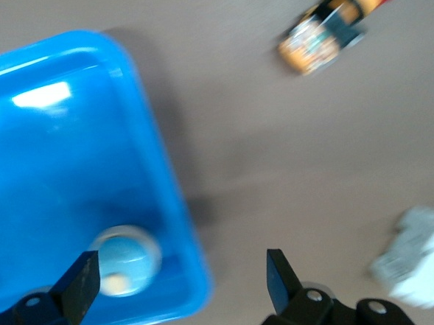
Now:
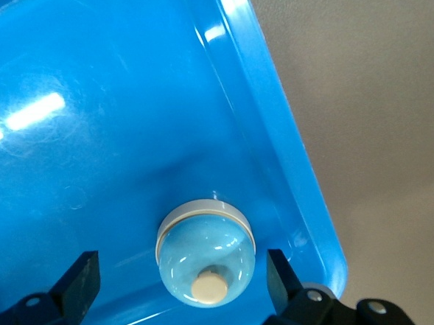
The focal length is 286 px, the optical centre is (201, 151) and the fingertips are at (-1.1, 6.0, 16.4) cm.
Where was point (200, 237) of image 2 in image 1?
[118, 252]
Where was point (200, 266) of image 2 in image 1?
[113, 270]
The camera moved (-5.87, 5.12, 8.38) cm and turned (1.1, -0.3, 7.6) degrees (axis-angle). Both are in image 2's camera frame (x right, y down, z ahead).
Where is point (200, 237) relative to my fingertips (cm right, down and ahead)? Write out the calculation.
Same point in image 1: (118, 252)
Lens distortion: small
Without the rotation = (118, 252) rotated by (-1.1, 0.3, -7.6) degrees = (134, 268)
Parallax in x = 134 - 200 = -66 px
Pixels from centre = 134 - 201 = -67 px
Depth = (focal length · move right - pixels from centre · move ahead) / parallax = (286 · (-5.87) - (-67) · 8.38) / (-66) = (-1678.82 - (-561.46)) / (-66) = -1117.36 / (-66) = 16.9 cm
Right of the camera = (x - centre x) · depth / focal length = (200 - 201) · 16.9 / 286 = -0.1 cm
Down from the camera = (y - centre y) · depth / focal length = (237 - 151) · 16.9 / 286 = 5.1 cm
Offset = (right, down, depth) - fingertips = (-0.1, 5.1, 16.9) - (-1.1, 6.0, 16.4) = (1.0, -0.9, 0.5) cm
Between the fingers? maybe
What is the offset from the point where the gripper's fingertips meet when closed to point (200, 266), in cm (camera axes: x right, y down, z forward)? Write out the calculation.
Same point in image 1: (113, 270)
Lens distortion: small
Without the rotation = (113, 270) rotated by (-1.1, 0.3, -7.6) degrees = (131, 287)
Parallax in x = 131 - 200 = -69 px
Pixels from centre = 131 - 201 = -70 px
Depth = (focal length · move right - pixels from centre · move ahead) / parallax = (286 · (-5.87) - (-70) · 8.38) / (-69) = (-1678.82 - (-586.6)) / (-69) = -1092.22 / (-69) = 15.8 cm
Right of the camera = (x - centre x) · depth / focal length = (200 - 201) · 15.8 / 286 = -0.1 cm
Down from the camera = (y - centre y) · depth / focal length = (266 - 151) · 15.8 / 286 = 6.4 cm
Offset = (right, down, depth) - fingertips = (-0.1, 6.4, 15.8) - (-1.1, 6.0, 16.4) = (1.0, 0.4, -0.6) cm
Between the fingers? yes
